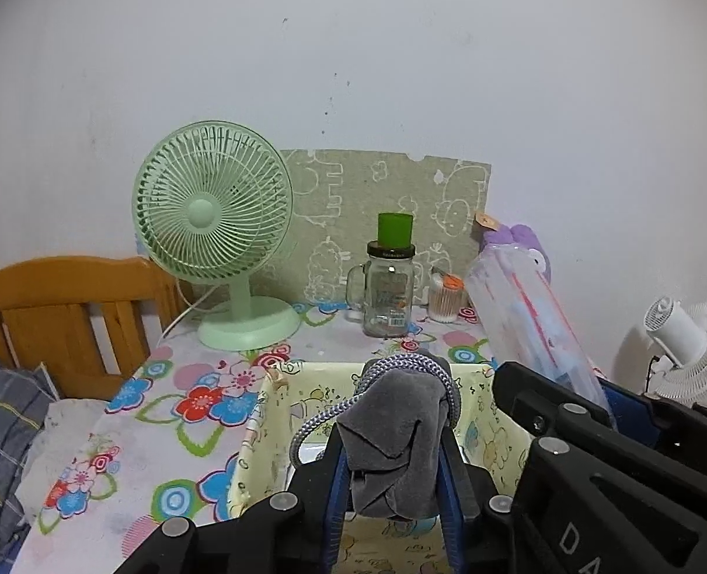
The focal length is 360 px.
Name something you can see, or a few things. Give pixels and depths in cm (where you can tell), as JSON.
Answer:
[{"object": "grey glove", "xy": [394, 447], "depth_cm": 9.0}, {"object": "packet", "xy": [525, 318], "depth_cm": 12.8}, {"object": "wooden headboard", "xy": [58, 312]}, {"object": "green desk fan", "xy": [216, 225], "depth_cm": 41.0}, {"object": "pale yellow fabric basket", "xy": [263, 458], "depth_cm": 21.9}]

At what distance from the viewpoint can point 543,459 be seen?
5.8 cm

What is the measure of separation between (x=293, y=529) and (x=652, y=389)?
0.880 metres

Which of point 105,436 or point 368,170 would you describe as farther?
point 368,170

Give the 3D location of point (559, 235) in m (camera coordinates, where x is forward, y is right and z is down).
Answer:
(0.641, 0.411, -0.117)

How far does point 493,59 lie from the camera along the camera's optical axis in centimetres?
53.0

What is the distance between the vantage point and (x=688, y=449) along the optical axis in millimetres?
70

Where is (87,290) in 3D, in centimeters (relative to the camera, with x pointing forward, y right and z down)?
(63.7, -59.1, -1.8)

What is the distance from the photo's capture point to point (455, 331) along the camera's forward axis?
576 mm

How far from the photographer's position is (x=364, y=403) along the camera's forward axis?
96mm

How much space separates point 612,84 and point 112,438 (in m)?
1.027

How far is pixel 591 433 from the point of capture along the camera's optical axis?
0.064 m

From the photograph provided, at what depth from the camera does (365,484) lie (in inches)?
3.68

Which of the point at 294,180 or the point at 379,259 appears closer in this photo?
the point at 379,259

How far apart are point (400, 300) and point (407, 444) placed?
0.449 meters

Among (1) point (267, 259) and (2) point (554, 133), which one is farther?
(2) point (554, 133)

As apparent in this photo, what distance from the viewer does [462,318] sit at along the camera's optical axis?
0.634 meters

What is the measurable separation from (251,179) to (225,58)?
341 mm
